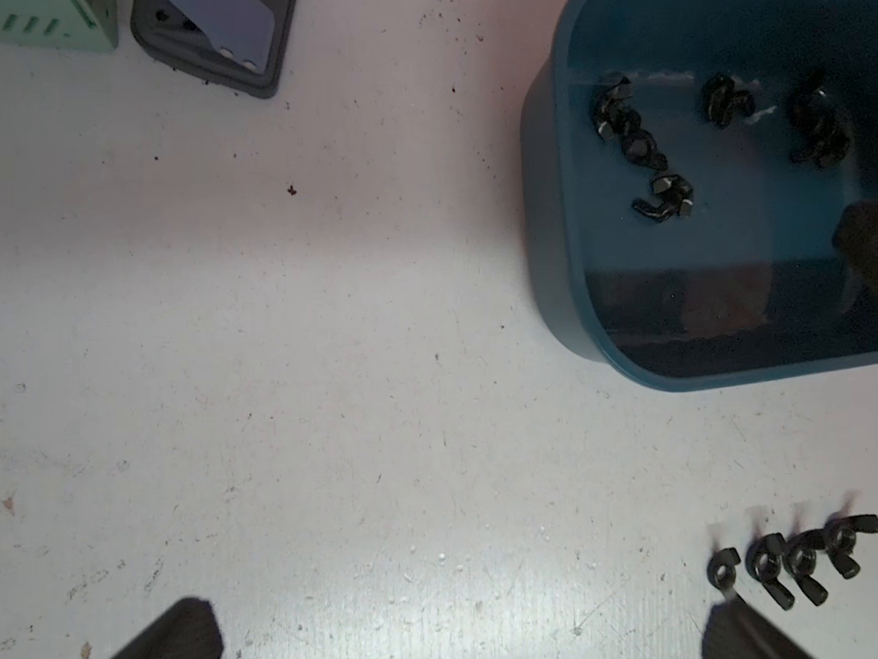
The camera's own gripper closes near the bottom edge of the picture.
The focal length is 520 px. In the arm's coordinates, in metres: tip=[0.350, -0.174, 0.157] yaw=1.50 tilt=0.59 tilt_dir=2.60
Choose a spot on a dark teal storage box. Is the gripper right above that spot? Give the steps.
Dark teal storage box: at (714, 299)
Going straight down, the gripper lands at: (365, 476)
Offset right in the image ≈ 0.194 m
Offset up in the image ≈ 0.081 m
Image right, in the arm's axes = (cos(yaw), sin(yaw)) = (cos(1.50), sin(1.50)) = (0.071, 0.997)
Image up, in the arm's axes = (-sin(yaw), cos(yaw)) = (-0.997, 0.071)
Move = offset right * image right + offset up * image up = 0.194 * (0.071, 0.997) + 0.081 * (-0.997, 0.071) = (-0.067, 0.199) m
Goal = tip + move = (0.350, -0.174) + (-0.067, 0.199) = (0.283, 0.025) m
Length of the move = sqrt((-0.067)^2 + 0.199^2) = 0.210 m
Lined up (within 0.02 m)? 0.210 >= 0.02, so no
